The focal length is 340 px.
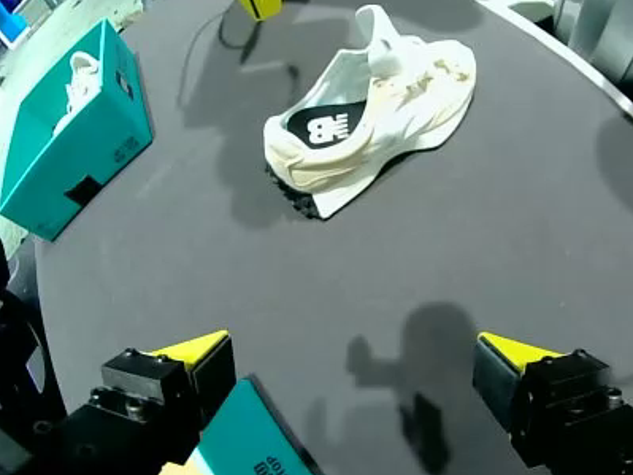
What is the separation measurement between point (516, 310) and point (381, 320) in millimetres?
136

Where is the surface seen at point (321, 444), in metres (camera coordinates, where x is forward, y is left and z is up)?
(0.292, 0.003, -0.206)

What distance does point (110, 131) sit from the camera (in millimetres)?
431

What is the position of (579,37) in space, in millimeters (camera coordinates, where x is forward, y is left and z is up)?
(485, -583, 459)

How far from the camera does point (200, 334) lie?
0.364 metres

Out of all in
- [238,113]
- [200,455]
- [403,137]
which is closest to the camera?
[200,455]

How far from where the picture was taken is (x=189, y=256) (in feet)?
1.320

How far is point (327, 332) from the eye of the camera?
0.329 meters

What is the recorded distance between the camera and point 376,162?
13.64 inches

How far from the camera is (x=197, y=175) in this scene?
17.47 inches

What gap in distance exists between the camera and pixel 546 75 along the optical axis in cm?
36.1

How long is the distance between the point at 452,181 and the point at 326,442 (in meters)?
0.308

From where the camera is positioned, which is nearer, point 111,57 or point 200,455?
point 200,455

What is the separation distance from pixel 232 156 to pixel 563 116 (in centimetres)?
45.3

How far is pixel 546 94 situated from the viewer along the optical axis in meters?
0.351

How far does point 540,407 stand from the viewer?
59 mm

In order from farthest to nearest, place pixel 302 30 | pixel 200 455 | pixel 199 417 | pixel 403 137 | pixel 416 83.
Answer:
pixel 302 30
pixel 403 137
pixel 416 83
pixel 200 455
pixel 199 417

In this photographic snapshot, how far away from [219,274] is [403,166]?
24.6 centimetres

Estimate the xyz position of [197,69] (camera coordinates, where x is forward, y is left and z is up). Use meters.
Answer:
(0.540, 0.231, 0.303)

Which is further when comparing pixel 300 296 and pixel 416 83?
pixel 300 296

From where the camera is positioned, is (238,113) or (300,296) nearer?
(300,296)

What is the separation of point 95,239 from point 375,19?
1.655 ft

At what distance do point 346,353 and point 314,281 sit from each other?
0.265ft
